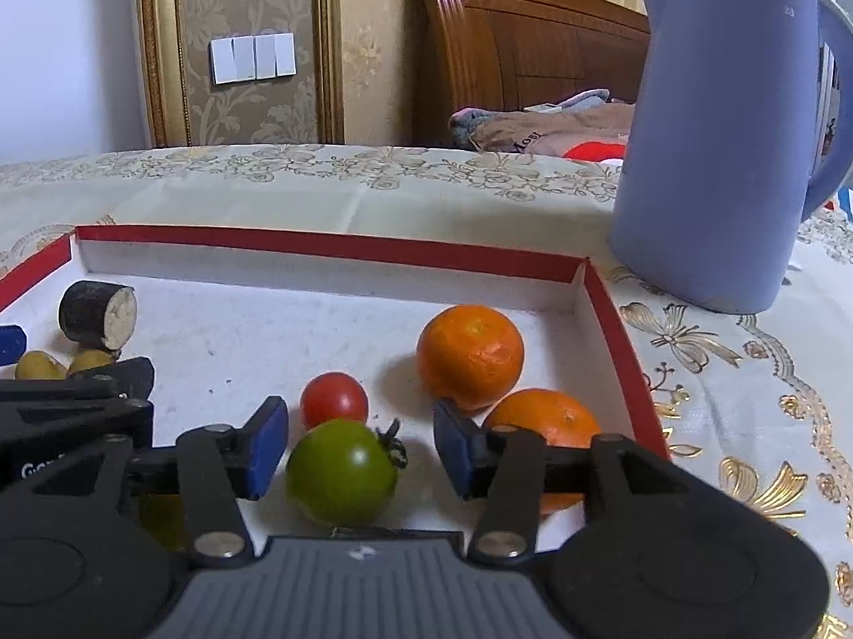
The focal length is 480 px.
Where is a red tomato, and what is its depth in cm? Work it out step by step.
Location: (333, 394)
Edge pixels: (300, 403), (366, 395)
Apparent size = √((366 - 300)² + (403 - 395)²) = 66 px
Real size ≈ 2.4 cm
Depth = focal length × real size / apparent size = 480 × 2.4 / 66 = 17.5 cm
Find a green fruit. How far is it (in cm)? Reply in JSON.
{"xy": [340, 473], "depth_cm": 12.7}
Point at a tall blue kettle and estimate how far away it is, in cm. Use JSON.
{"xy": [719, 173], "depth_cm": 22.2}
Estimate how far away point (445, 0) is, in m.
0.97
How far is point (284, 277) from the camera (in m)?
0.26
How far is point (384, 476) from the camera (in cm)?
12.9
